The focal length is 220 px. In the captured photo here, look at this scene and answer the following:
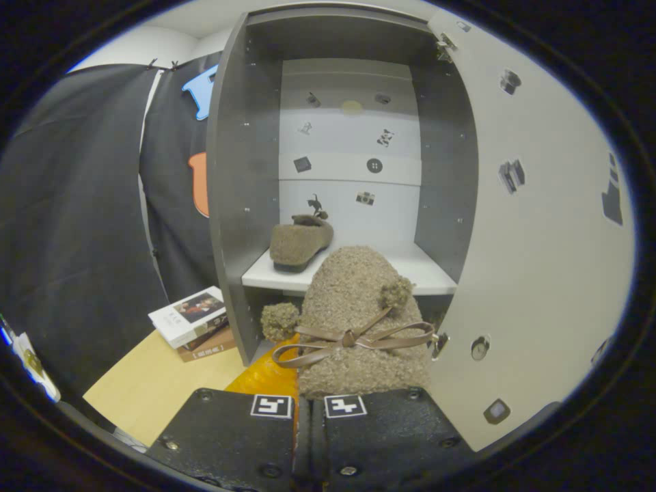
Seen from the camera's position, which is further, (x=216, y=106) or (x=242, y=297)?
(x=242, y=297)

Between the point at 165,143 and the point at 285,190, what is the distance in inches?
25.19

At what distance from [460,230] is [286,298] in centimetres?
46.1

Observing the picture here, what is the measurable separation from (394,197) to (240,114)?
40.3 cm

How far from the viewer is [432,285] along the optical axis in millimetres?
315

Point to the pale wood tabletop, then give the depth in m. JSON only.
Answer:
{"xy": [164, 390], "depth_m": 0.305}

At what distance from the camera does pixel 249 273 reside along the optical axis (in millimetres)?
339

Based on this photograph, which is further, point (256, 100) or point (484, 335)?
point (256, 100)

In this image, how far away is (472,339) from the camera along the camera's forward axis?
22.1 centimetres

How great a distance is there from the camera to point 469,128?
0.247 metres

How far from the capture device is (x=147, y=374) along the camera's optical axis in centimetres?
33.5

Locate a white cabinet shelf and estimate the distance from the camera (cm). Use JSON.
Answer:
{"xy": [416, 270], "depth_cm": 37.8}

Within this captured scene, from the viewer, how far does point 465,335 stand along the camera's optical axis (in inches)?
9.51

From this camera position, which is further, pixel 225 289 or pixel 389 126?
pixel 389 126

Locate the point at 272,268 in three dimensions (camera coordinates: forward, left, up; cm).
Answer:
(36.5, 9.3, -4.2)

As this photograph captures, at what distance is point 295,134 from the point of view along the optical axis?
488mm

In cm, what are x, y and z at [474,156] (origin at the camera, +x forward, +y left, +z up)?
(25.3, -22.0, 15.3)

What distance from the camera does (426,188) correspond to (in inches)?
18.56

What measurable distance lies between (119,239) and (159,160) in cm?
39.8

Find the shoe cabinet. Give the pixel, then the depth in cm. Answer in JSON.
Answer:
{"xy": [242, 171], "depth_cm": 31.9}
